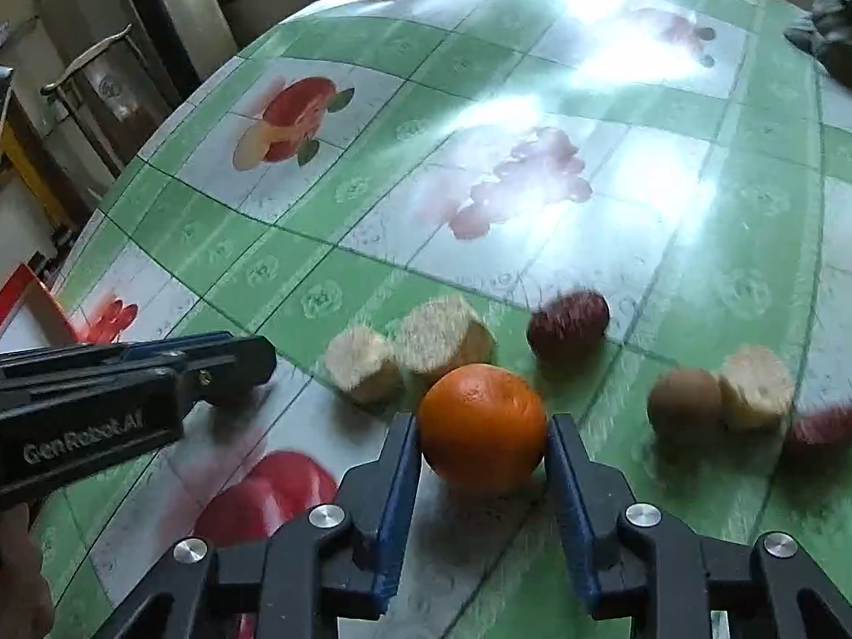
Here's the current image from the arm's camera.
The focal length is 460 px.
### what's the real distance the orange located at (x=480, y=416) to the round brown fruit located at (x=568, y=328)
Approx. 1.8 inches

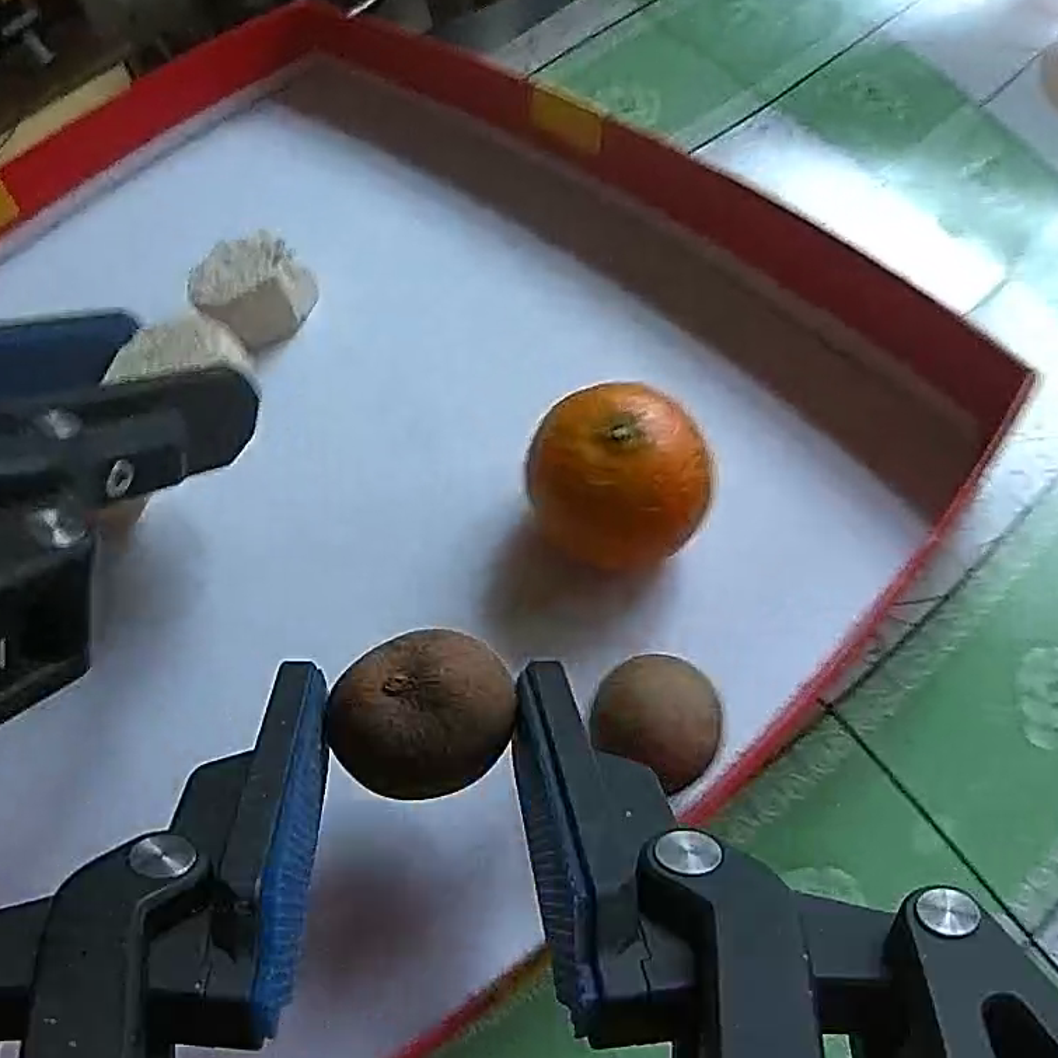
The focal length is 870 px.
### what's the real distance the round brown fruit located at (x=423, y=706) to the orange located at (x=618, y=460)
Approx. 2.1 inches

